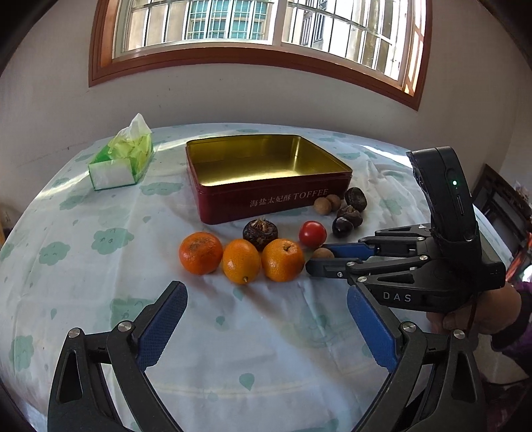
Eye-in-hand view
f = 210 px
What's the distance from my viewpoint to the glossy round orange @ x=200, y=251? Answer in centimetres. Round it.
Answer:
approx. 17 cm
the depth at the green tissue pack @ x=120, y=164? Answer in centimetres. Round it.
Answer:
approx. 26 cm
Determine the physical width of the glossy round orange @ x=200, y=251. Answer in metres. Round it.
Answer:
approx. 0.04 m
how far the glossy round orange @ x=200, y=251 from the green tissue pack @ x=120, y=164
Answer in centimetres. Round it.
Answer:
approx. 24 cm
